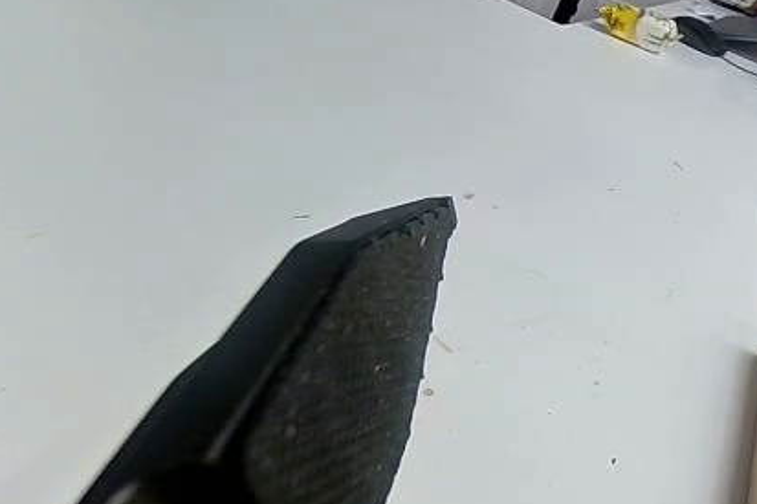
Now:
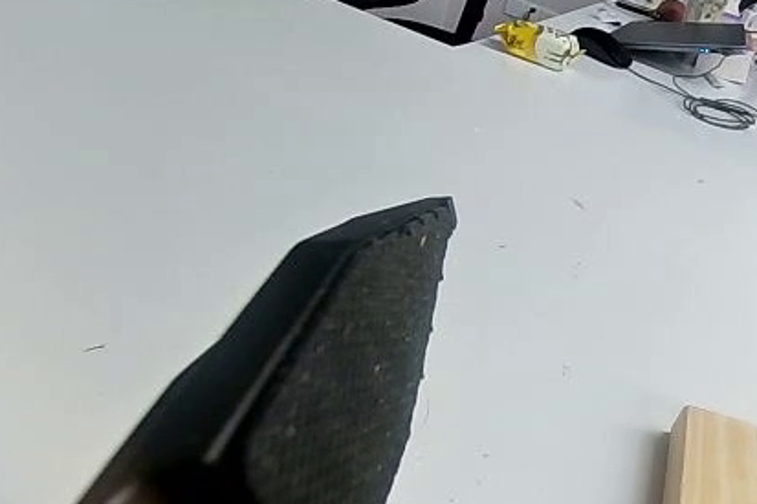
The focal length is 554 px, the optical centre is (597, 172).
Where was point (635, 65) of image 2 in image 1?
[728, 54]
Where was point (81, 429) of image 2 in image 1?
hidden
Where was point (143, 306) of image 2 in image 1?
[337, 190]
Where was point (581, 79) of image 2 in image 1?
[676, 64]
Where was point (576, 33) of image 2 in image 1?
[675, 20]
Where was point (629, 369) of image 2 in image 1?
[727, 299]
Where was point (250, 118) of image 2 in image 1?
[399, 65]
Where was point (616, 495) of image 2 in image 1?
[717, 389]
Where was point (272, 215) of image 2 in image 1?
[423, 139]
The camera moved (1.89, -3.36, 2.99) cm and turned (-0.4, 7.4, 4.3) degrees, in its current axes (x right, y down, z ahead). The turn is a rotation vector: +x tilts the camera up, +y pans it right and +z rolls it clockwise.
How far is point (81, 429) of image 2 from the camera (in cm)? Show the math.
Match in image 1: hidden, so can't triangulate
Estimated depth ≈ 16.4 cm
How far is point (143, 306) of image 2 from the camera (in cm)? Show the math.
Match in image 1: (337, 190)
Lens distortion: small
Corrected for the turn = (337, 190) rotated by (0.4, -7.4, -4.3) degrees = (246, 211)
Shift in x = 246 − 143 = 103 px
Pixels from centre = 246 − 597 = -351 px
Depth = (focal length × move right − pixels from centre × move ahead) ÷ shift = (554 × 1.89 − (-351) × 2.99) ÷ 103 = (1047.06 − (-1049.49)) ÷ 103 = 2096.55 ÷ 103 = 20.4 cm
